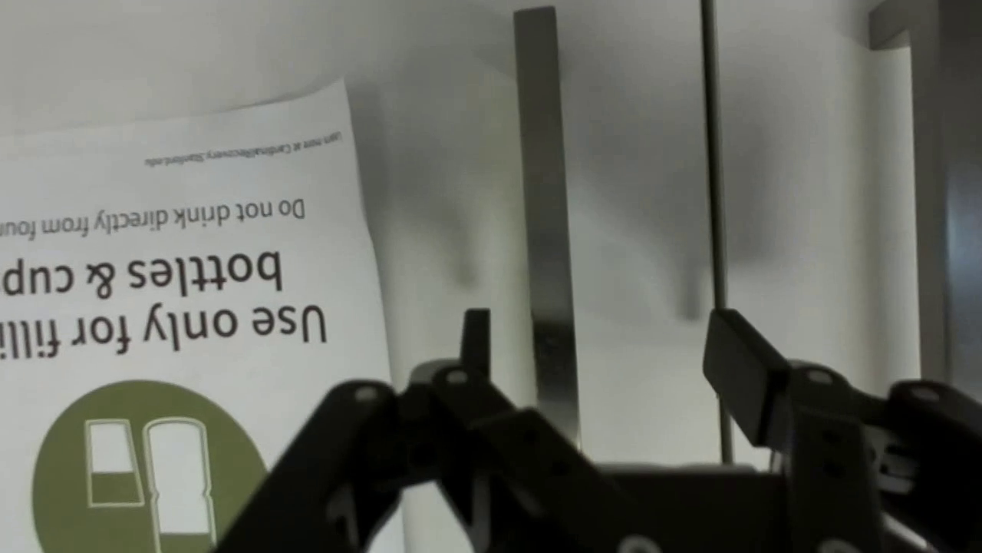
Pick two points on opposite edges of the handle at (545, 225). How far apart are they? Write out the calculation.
Physical size ~ 1.3 cm
Opposite edges: (526, 226), (568, 224)
Apparent size = sqrt((568 - 526)**2 + (226 - 224)**2) = 42 px
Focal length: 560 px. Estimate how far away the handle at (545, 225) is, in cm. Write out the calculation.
Depth = focal length * physical size / apparent size = 560 * 1.3 / 42 = 17.3 cm
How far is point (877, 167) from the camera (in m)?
0.179
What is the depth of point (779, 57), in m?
0.180
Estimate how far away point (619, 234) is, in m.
0.189
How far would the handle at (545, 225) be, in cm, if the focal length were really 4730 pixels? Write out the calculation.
Depth = focal length * physical size / apparent size = 4730 * 1.3 / 42 = 146.4 cm
